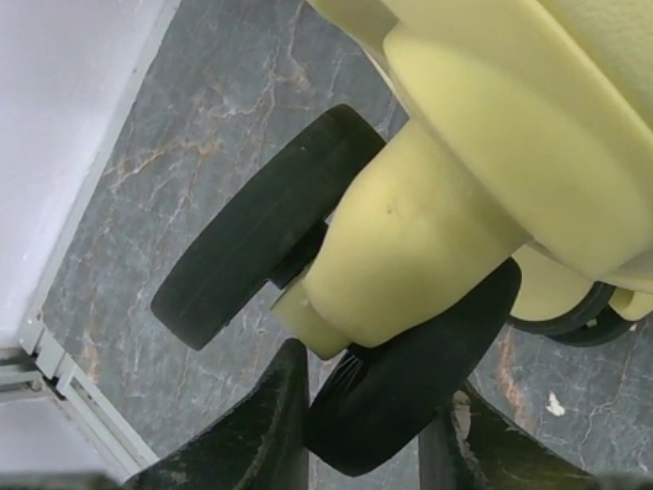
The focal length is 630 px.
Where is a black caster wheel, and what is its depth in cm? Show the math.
Pixel: (395, 379)
Endpoints: (319, 455), (513, 261)
Apparent size = √((513 - 319)² + (455 - 261)²) = 274 px
Physical size ≈ 4.8 cm
Distance = focal length · physical size / apparent size = 630 · 4.8 / 274 = 11.0 cm
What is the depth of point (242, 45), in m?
0.364
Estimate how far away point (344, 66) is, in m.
0.332
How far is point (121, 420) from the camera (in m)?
0.412
